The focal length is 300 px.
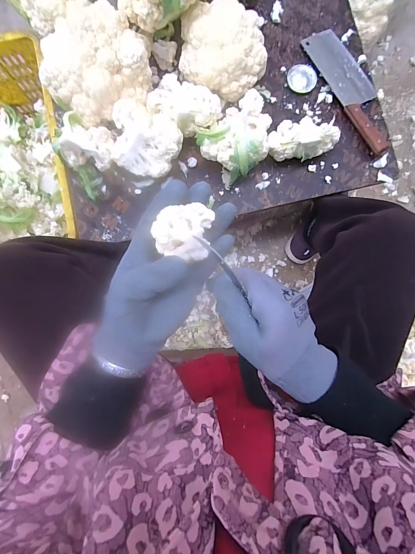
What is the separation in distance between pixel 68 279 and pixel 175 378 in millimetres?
226

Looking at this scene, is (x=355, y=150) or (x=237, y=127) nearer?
(x=237, y=127)

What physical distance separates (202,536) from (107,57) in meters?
0.687

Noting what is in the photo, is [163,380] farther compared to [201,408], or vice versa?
[163,380]

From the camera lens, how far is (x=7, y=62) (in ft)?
2.458

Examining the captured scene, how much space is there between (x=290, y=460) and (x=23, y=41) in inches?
38.21

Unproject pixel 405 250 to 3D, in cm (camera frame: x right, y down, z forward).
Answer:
(27.4, -3.7, 41.6)

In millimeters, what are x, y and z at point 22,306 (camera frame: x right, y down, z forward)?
(-257, 41, 418)

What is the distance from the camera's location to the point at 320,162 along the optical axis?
665 mm

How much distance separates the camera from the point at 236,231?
37.19 inches

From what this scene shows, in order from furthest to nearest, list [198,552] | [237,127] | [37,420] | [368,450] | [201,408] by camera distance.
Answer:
[237,127]
[37,420]
[201,408]
[368,450]
[198,552]

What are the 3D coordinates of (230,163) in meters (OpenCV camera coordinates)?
(0.044, -0.221, 0.586)

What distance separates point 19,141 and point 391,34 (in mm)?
1299

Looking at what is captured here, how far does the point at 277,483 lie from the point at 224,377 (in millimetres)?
177

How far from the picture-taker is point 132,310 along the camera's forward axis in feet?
0.939

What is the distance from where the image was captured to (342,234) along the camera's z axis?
502 mm

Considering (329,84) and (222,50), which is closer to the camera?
(222,50)

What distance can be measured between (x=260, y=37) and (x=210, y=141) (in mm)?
241

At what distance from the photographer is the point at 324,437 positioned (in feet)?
0.856

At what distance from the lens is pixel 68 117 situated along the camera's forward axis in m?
0.582

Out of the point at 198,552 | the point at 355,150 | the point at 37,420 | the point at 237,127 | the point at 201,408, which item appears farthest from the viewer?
the point at 355,150

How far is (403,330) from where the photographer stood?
0.430 meters

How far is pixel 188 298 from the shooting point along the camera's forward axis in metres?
0.307
